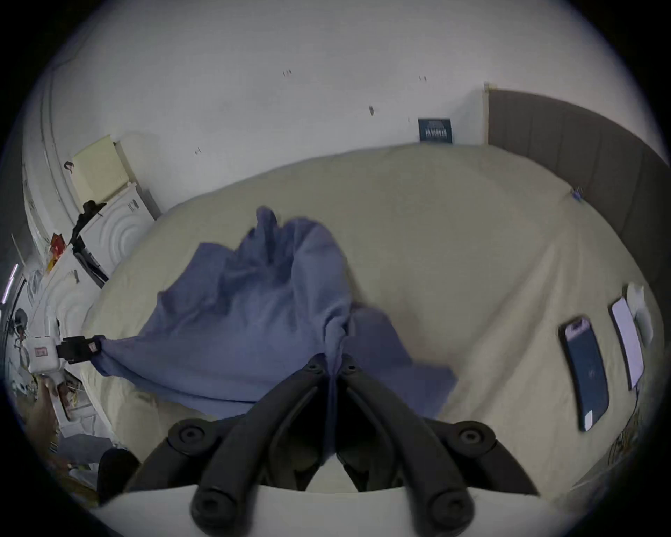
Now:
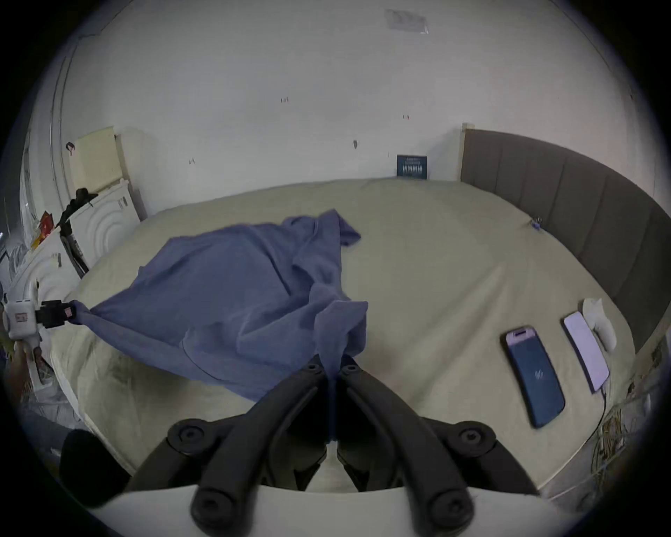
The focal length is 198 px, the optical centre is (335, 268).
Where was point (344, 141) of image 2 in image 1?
[359, 109]
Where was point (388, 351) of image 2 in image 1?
[448, 358]
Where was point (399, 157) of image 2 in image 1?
[421, 121]
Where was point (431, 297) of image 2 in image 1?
[488, 286]
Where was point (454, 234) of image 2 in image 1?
[498, 206]
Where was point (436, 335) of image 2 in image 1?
[498, 334]
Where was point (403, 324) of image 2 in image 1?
[462, 322]
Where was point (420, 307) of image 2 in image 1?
[478, 299]
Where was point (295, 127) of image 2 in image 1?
[303, 100]
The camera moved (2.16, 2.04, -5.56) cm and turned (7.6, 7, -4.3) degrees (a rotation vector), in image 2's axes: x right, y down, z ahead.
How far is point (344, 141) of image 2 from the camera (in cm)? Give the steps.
Same point in image 1: (359, 109)
Lens distortion: too large to triangulate
Estimated depth: about 87.4 cm
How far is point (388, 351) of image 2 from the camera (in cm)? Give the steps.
Same point in image 1: (448, 358)
Lens distortion: too large to triangulate
Estimated depth: about 21.9 cm
